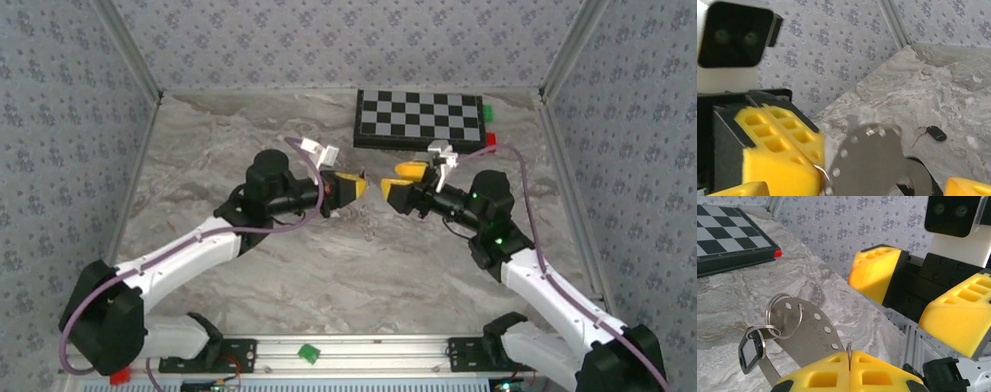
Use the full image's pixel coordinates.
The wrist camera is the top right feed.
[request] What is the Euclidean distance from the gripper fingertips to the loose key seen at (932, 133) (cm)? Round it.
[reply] 43
